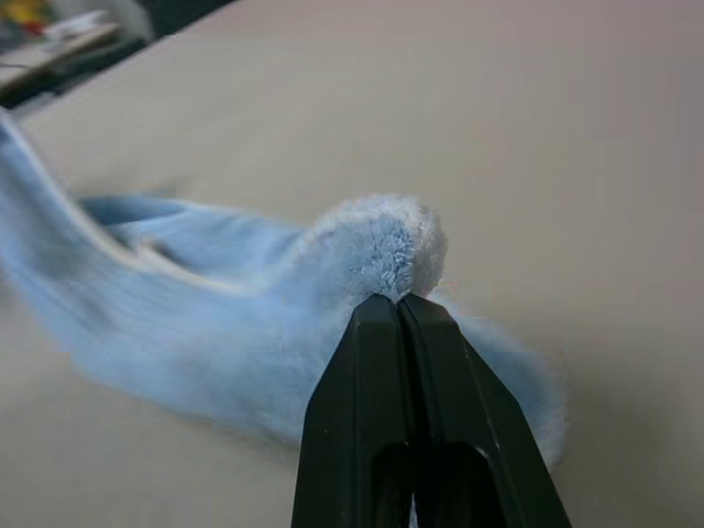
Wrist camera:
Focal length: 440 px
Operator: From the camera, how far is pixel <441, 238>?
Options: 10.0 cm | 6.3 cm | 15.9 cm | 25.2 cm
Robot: 10.0 cm
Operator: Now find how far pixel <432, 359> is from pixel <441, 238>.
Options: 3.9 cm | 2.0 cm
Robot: 3.9 cm
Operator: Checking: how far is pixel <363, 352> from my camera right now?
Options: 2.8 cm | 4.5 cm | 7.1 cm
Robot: 7.1 cm
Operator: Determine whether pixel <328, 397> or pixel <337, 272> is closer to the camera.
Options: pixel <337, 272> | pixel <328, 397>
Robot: pixel <328, 397>
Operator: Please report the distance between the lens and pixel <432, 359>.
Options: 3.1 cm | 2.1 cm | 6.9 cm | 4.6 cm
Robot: 6.9 cm
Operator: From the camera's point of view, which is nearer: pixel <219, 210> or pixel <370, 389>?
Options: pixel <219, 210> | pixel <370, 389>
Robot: pixel <370, 389>
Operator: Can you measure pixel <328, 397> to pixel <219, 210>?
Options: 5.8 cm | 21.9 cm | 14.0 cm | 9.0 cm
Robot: 21.9 cm
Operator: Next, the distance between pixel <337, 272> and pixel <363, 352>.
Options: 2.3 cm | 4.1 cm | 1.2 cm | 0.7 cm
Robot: 4.1 cm
